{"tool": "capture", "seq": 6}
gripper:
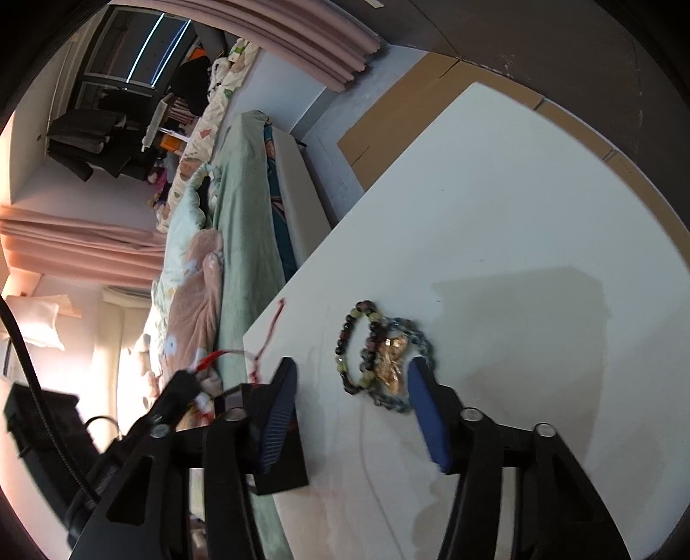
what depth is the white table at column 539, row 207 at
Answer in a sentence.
I'd estimate 115 mm.
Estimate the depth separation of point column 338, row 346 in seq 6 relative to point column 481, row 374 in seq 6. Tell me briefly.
by 85 mm
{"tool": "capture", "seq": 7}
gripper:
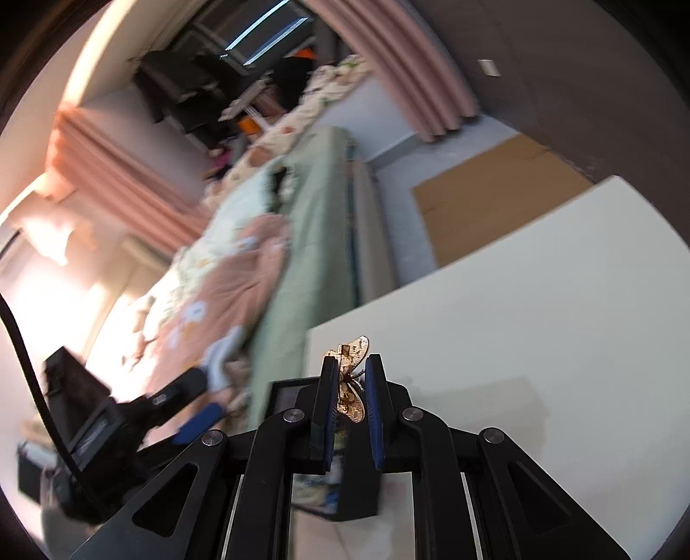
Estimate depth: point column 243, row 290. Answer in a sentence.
Its depth is about 536 mm.
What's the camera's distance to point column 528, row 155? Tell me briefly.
About 795 mm.
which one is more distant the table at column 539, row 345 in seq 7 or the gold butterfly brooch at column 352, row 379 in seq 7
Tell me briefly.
Farther: the table
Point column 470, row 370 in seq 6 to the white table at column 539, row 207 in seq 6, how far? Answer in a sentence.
I'd say 102 mm.
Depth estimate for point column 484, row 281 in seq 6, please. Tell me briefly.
Around 140 mm.
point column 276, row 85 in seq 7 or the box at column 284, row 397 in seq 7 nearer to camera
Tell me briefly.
The box at column 284, row 397 in seq 7, I think.
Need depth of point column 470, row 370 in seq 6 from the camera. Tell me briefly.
Approximately 137 mm.
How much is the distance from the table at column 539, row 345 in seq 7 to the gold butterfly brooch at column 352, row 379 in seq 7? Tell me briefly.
Best guess: 150 mm.
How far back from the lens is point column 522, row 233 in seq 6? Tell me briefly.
Close to 123 mm.
